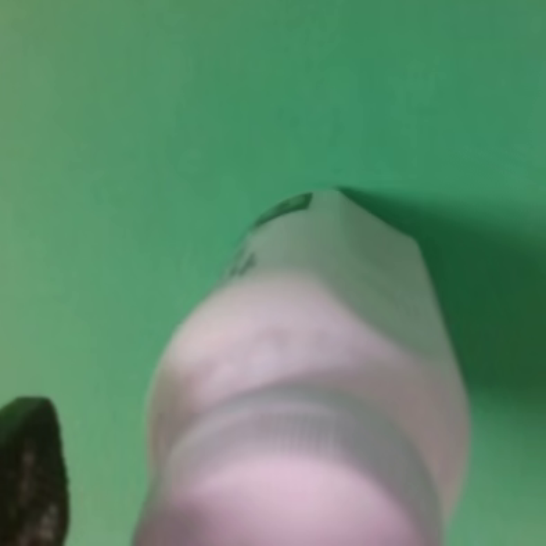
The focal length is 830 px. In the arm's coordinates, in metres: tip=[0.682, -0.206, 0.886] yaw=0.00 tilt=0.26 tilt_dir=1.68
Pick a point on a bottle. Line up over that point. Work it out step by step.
Bottle: at (323, 366)
Spot straight below the gripper: (378, 433)
Gap right in the picture: about -0.008 m
Gap up in the picture: about 0.008 m
Picture right, in the arm's axes = (cos(yaw), sin(yaw)) = (cos(0.00), sin(0.00)) = (1.000, 0.000)
Picture up, in the arm's axes = (-sin(yaw), cos(yaw)) = (0.000, 1.000)
Move = gap right * picture right + gap up * picture up = -0.008 * (1.000, 0.000) + 0.008 * (0.000, 1.000) = (-0.008, 0.008) m
New position = tip + move = (0.682, -0.206) + (-0.008, 0.008) = (0.674, -0.198) m
Length of the move = sqrt((-0.008)^2 + 0.008^2) = 0.011 m
Lined up already (within 0.02 m)? 0.011 < 0.02, so yes
